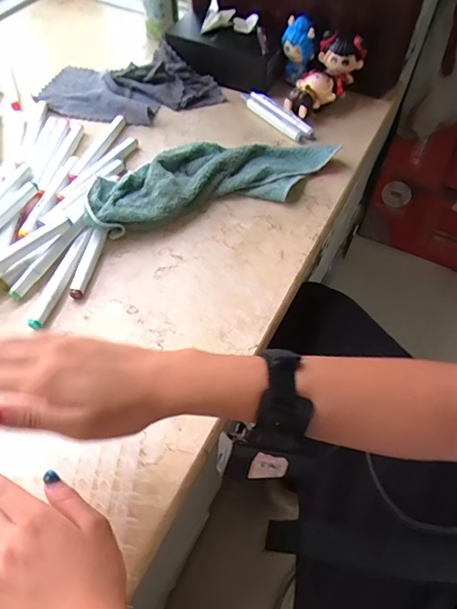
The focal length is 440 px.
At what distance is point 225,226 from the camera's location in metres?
0.569

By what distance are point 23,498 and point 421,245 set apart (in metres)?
1.234

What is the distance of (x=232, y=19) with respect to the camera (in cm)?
71.7

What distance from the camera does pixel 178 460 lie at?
40.3cm

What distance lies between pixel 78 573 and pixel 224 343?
9.75 inches

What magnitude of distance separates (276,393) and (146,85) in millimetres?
610

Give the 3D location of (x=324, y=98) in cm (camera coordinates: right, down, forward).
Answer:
(14.8, -31.7, 68.5)

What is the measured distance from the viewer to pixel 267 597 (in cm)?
78.3

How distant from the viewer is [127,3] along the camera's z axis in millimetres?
943

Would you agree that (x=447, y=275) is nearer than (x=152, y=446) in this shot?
No

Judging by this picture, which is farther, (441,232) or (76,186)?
(441,232)

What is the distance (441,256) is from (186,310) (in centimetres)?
104.1

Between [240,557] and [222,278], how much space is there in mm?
548

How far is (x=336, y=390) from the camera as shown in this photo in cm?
31.1

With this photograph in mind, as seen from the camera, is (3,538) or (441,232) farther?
(441,232)

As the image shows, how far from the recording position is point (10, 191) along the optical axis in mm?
563

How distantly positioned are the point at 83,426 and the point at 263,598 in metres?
0.686

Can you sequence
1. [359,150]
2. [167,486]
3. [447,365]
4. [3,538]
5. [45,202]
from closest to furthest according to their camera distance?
1. [3,538]
2. [447,365]
3. [167,486]
4. [45,202]
5. [359,150]

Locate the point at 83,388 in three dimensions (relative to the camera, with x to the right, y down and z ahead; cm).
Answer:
(-9.1, 5.3, 28.0)

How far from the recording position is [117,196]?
55.3cm

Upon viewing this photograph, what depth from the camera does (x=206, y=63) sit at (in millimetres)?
737

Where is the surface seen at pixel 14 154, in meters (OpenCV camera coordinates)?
(-0.301, -0.211, 0.626)

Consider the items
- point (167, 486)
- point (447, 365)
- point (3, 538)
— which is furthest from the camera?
point (167, 486)
